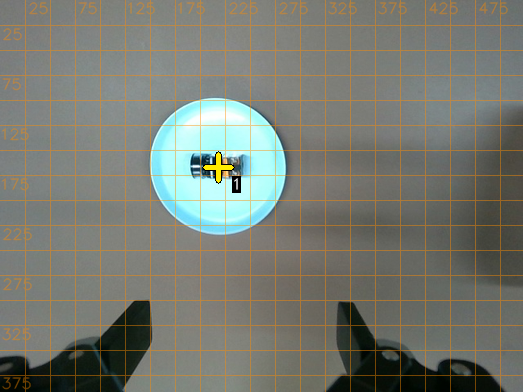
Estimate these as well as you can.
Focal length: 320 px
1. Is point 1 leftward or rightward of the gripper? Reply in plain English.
Confirmed: left.
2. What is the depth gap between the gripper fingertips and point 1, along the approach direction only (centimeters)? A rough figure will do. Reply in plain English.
I'd say 25 cm.
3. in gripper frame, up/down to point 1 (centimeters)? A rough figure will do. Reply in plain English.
Jog 8 cm up.
